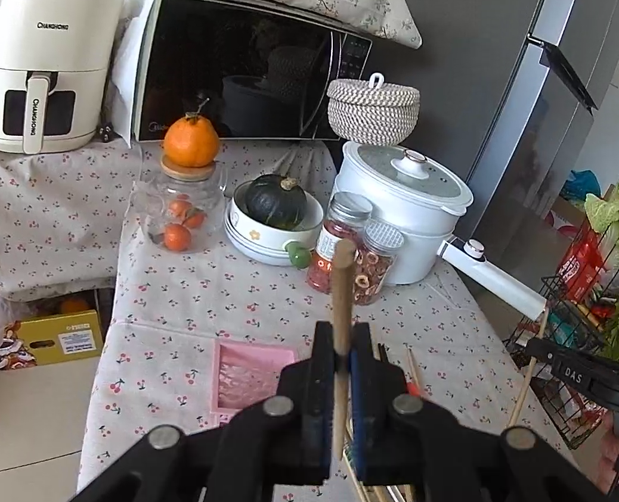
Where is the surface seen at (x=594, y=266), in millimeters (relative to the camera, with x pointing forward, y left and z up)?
(499, -496, -31)

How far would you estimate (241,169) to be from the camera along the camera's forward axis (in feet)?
2.397

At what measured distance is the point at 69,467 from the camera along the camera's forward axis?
456 mm

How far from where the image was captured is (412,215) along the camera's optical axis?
1.685ft

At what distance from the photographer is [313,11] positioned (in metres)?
0.539

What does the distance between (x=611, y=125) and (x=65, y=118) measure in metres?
3.094

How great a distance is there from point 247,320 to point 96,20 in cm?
51.4

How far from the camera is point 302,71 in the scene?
0.632 meters

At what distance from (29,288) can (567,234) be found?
290.1 centimetres

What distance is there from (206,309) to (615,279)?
0.639 m

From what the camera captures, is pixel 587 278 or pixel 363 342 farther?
pixel 587 278

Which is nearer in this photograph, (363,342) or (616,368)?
(363,342)

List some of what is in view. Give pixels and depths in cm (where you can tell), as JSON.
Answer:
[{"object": "microwave", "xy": [250, 69], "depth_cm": 57.1}, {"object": "cherry-print tablecloth", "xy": [191, 308], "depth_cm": 45.3}, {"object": "light wooden chopstick", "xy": [343, 284]}, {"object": "pink slotted basket", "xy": [250, 379], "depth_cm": 34.1}, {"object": "fridge", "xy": [507, 46], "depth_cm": 60.0}, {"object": "air fryer", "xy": [48, 64]}]

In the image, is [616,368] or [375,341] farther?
[375,341]

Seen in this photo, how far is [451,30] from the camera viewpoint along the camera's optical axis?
68.9 cm

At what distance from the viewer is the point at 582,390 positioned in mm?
190

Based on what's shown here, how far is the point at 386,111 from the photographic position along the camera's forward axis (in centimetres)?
55.7

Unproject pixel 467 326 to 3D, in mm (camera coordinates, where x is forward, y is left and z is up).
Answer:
(572, -265, -129)
